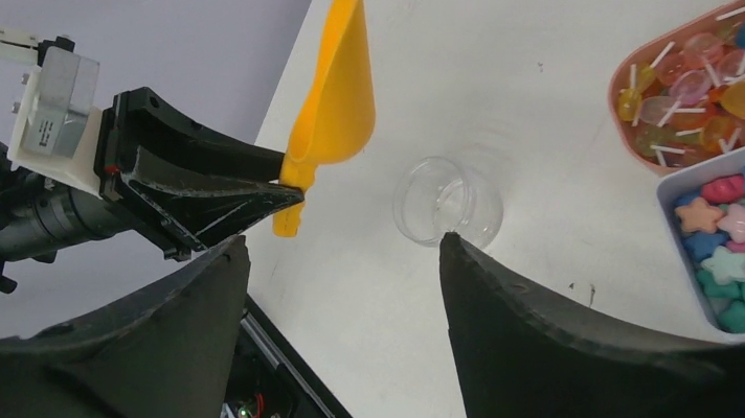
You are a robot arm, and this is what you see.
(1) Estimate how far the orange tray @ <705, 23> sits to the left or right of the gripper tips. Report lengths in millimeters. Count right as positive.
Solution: +242
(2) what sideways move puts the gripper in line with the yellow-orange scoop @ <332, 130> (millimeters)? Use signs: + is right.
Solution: -7
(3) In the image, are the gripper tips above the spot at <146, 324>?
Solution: yes
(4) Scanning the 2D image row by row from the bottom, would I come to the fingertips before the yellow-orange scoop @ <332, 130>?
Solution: yes
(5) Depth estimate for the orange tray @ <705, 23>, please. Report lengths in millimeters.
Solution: 299
